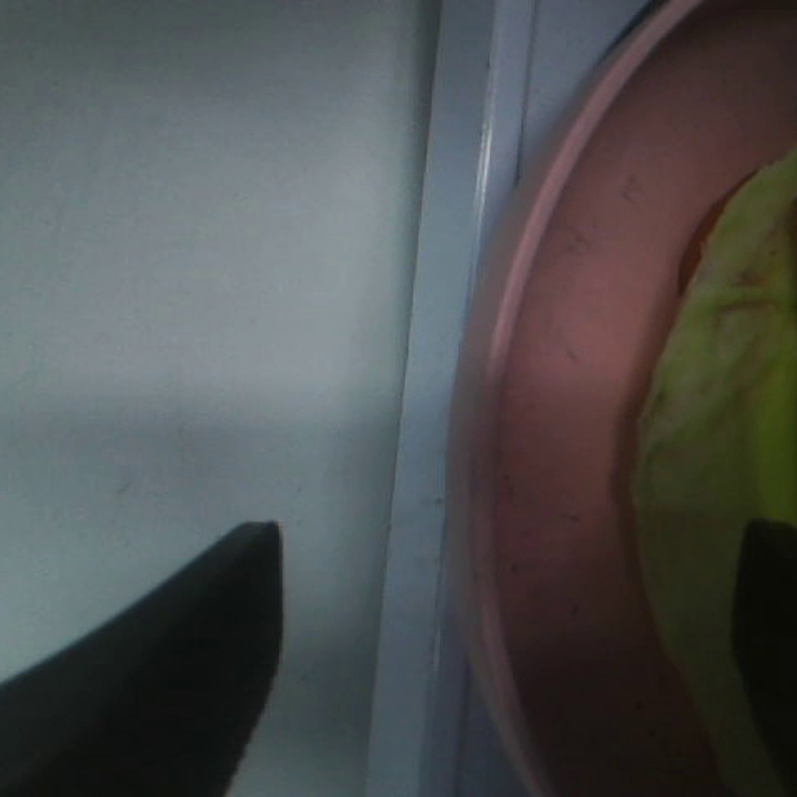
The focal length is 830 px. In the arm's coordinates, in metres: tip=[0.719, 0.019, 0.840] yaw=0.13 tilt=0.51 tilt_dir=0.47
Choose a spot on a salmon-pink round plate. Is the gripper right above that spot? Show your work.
Salmon-pink round plate: pixel (718, 83)
Going straight down, the gripper lands at: (328, 426)
Offset right in the image ≈ 0.055 m
Offset up in the image ≈ 0.075 m
Image right, in the arm's axes = (cos(yaw), sin(yaw)) = (cos(0.13), sin(0.13)) = (0.992, 0.130)
Image up, in the arm's axes = (-sin(yaw), cos(yaw)) = (-0.130, 0.992)
Move = offset right × image right + offset up × image up = 0.055 × (0.992, 0.130) + 0.075 × (-0.130, 0.992) = (0.045, 0.082) m
New position = tip + move = (0.719, 0.019) + (0.045, 0.082) = (0.764, 0.101) m
Length of the move = √(0.045² + 0.082²) = 0.094 m
Lined up (within 0.02 m)? 0.094 ≥ 0.02, so no
